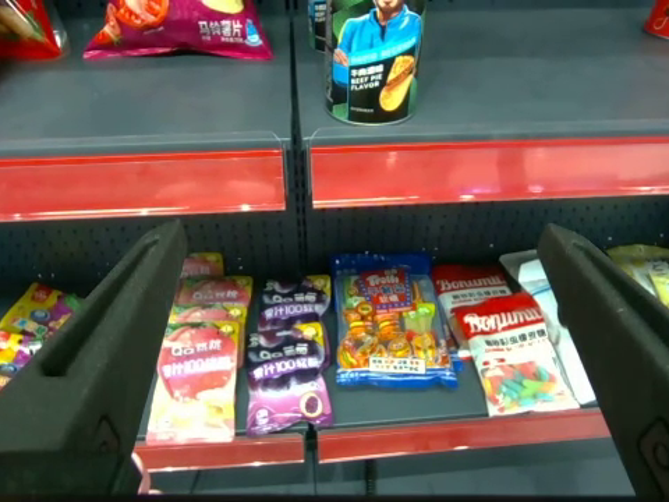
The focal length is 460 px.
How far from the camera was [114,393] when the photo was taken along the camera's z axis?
0.267 feet

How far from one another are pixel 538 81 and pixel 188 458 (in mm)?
572

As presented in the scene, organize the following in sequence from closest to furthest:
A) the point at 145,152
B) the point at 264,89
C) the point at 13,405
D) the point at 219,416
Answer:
the point at 13,405
the point at 145,152
the point at 264,89
the point at 219,416

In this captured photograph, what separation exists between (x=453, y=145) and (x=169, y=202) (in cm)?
19.0

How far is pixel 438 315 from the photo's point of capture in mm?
678

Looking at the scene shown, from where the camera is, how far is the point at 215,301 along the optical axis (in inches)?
27.67

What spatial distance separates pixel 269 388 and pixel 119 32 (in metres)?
0.441

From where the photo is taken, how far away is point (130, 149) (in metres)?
0.290

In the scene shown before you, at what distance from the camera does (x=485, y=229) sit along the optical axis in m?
0.770

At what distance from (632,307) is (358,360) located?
53.9 cm

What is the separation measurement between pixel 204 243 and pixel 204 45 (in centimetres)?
37.5

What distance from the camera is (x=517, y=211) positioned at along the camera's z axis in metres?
0.753

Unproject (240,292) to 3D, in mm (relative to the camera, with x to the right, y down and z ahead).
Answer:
(-150, 67, 722)

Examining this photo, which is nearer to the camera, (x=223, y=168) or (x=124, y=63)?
(x=223, y=168)

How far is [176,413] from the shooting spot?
0.578 m

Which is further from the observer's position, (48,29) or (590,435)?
(590,435)

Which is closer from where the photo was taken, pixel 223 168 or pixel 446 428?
pixel 223 168

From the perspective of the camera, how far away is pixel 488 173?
30.4 cm

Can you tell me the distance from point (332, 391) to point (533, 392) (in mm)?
272

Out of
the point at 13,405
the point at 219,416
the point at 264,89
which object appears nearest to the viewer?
the point at 13,405

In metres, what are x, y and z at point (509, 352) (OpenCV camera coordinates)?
(0.246, 0.143, 0.631)

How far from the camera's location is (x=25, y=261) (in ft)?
2.367

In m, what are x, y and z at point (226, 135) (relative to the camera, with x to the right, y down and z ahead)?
(-0.070, -0.074, 0.295)
